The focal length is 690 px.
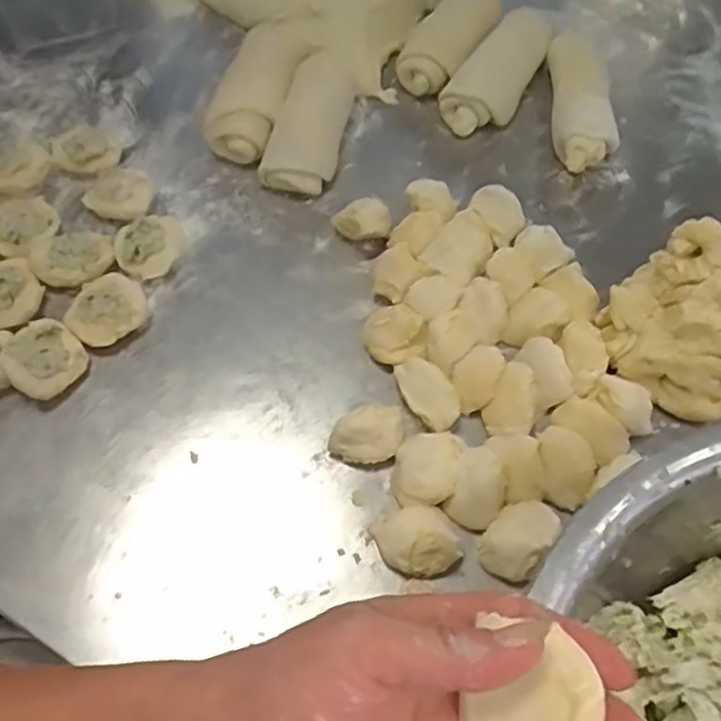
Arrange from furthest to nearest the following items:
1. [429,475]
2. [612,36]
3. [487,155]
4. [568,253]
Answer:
[612,36], [487,155], [568,253], [429,475]

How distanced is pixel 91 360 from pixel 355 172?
26.8cm

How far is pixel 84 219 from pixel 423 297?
0.289 metres

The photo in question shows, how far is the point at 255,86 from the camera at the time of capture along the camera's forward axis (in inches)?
22.36

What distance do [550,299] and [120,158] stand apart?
1.232 ft

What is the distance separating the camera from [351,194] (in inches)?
22.49

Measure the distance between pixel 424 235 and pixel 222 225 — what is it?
6.69 inches

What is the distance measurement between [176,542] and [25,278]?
9.24 inches

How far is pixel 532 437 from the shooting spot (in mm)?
454

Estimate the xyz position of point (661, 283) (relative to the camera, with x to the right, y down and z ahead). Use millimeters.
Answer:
(208, -53, 477)

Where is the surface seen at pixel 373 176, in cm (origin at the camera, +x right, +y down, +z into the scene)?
(1.1, -16.0, 60.2)

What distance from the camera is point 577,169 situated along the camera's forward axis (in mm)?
575

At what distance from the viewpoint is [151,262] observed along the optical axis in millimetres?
528

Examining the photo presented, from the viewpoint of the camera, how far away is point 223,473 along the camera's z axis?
18.24 inches

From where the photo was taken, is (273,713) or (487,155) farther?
(487,155)

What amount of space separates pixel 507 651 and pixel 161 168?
1.671 ft

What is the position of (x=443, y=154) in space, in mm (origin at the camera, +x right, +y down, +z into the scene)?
(73, -181, 609)

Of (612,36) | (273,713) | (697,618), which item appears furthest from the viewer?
(612,36)

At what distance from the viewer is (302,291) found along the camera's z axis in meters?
0.542

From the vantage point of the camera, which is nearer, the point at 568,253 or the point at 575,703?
the point at 575,703

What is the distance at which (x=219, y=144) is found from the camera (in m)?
0.593

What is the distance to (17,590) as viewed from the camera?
1.358ft

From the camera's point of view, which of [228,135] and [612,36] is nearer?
[228,135]
